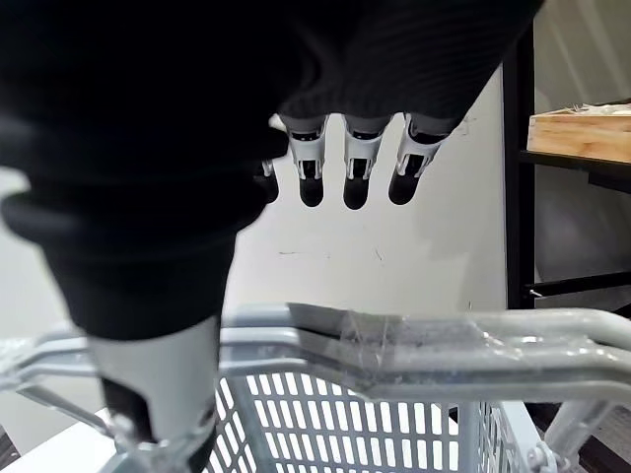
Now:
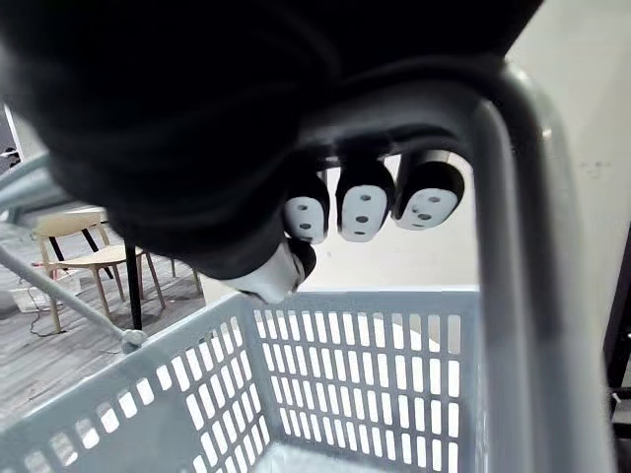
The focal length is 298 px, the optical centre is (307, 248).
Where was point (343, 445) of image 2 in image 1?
out of view
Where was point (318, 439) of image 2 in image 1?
out of view
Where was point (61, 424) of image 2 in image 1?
out of view
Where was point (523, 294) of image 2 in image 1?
moved
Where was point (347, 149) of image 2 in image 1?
moved
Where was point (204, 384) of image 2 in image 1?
out of view
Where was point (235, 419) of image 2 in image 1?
out of view
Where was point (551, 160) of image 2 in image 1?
moved
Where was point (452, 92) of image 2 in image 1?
moved
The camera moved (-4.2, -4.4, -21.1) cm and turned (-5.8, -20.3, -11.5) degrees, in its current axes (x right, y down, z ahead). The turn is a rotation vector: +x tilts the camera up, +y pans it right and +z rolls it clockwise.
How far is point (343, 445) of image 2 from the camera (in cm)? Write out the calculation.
Same point in image 1: out of view, so can't triangulate
Depth ≈ 29.5 cm
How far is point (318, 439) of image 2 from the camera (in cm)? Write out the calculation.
Same point in image 1: out of view, so can't triangulate
Depth ≈ 30.9 cm
